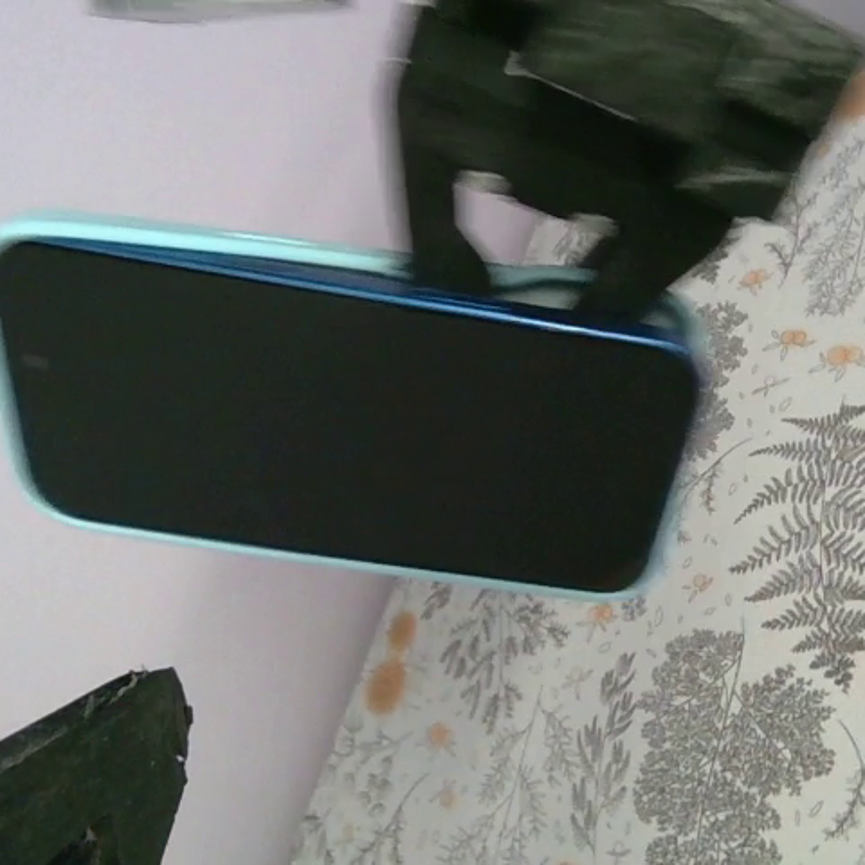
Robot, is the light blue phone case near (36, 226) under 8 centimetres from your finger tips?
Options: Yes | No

No

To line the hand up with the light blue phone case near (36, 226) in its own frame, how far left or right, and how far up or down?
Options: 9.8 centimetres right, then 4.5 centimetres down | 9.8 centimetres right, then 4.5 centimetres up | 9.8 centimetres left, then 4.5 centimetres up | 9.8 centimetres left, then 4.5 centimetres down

9.8 centimetres left, then 4.5 centimetres up

